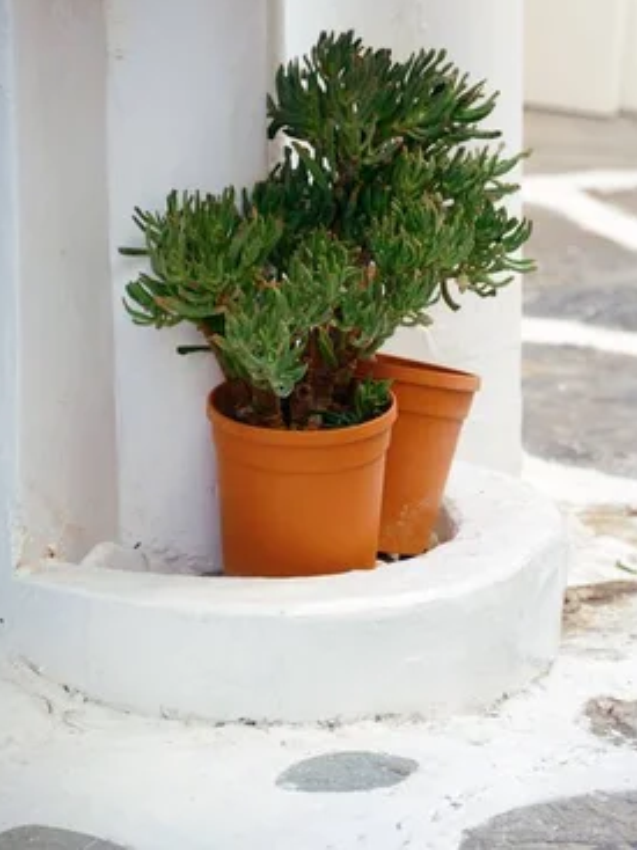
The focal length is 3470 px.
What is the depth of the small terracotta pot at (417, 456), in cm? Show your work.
Opposite edges: (402, 356), (412, 556)
Physical size ≈ 28.3 cm
Size in pixels = √((412 - 402)² + (556 - 356)²) = 200 px
Depth = focal length × physical size / size in pixels = 3470 × 28.3 / 200 = 491.0 cm
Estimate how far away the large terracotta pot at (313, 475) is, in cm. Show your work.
Opposite edges: (224, 386), (225, 574)
Physical size ≈ 25.0 cm
Size in pixels = √((225 - 224)² + (574 - 386)²) = 188 px
Depth = focal length × physical size / size in pixels = 3470 × 25.0 / 188 = 461.4 cm
